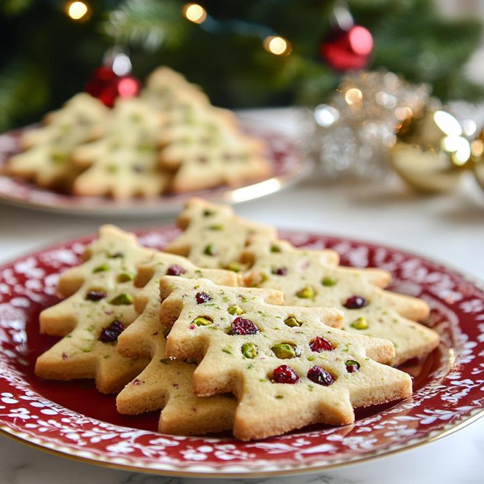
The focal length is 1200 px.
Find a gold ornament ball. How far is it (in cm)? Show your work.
Location: (430, 151)
Endpoints: (428, 109), (431, 192)
Size in the image = sqrt((431 - 428)^2 + (192 - 109)^2) = 83 px
Physical size ≈ 6.6 cm
Depth = focal length * physical size / size in the image = 1200 * 6.6 / 83 = 95.4 cm
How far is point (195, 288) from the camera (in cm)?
68.0
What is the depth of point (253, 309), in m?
0.671
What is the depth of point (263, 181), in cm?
93.0
